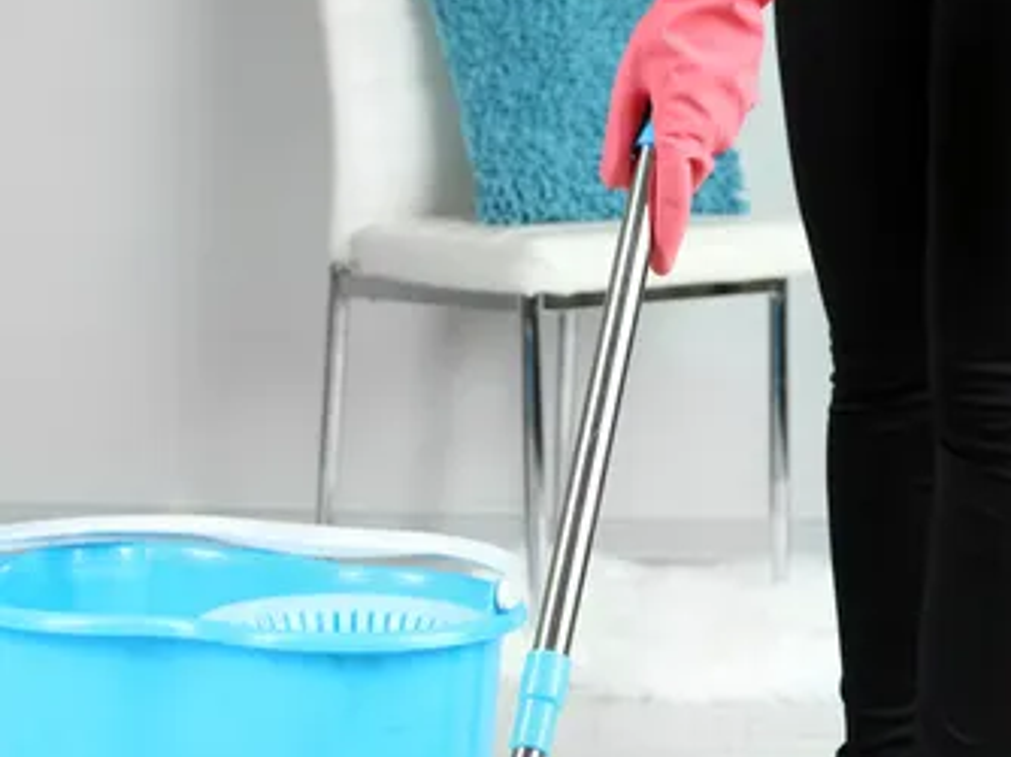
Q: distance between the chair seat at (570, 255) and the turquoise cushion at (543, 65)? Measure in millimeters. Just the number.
384

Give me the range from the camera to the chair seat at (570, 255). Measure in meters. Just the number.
4.514

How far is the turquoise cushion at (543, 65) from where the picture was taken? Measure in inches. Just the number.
189.0

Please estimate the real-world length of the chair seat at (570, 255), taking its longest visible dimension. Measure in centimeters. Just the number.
50.3

